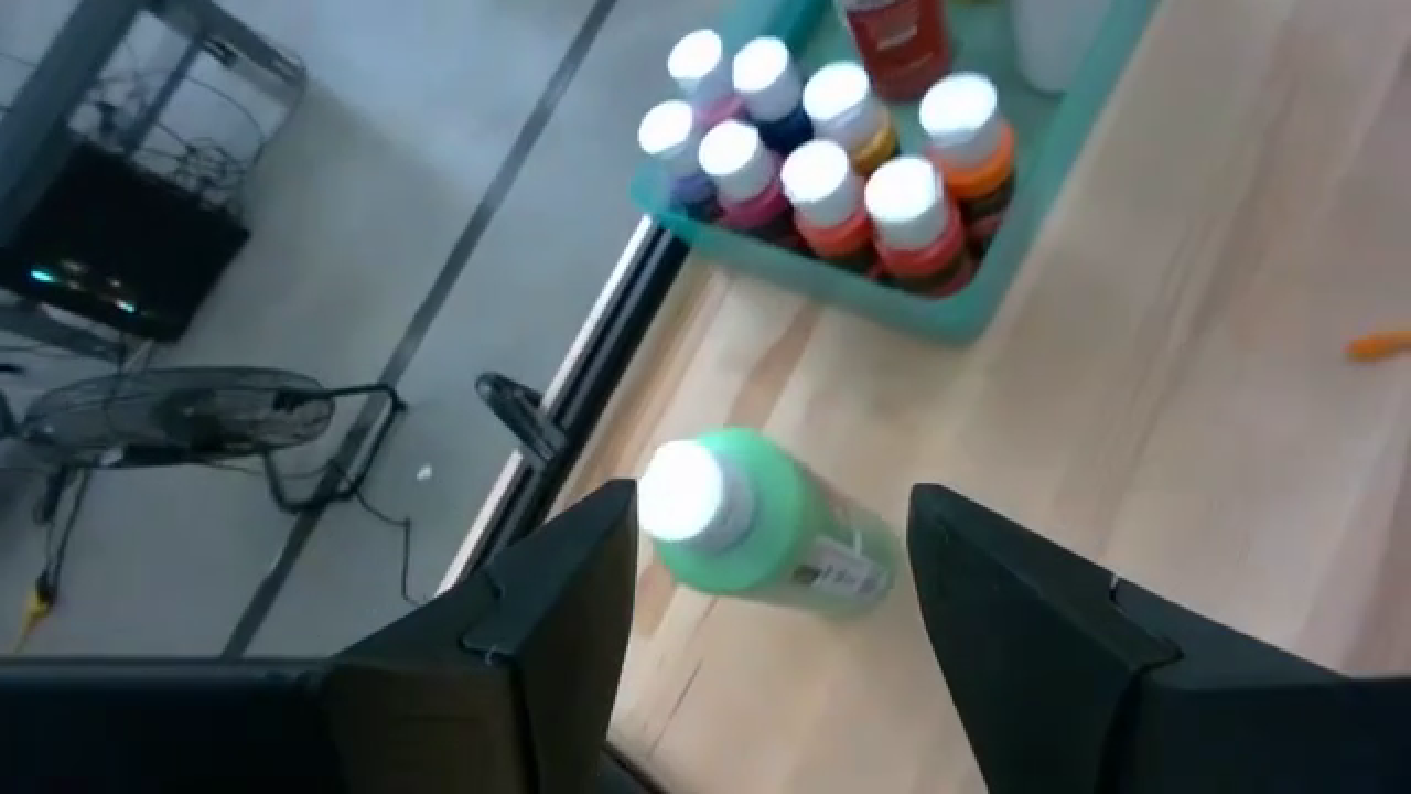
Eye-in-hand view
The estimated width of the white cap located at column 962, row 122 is 1.1 inches.
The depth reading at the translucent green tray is 11.2 inches.
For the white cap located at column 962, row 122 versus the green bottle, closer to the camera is the green bottle.
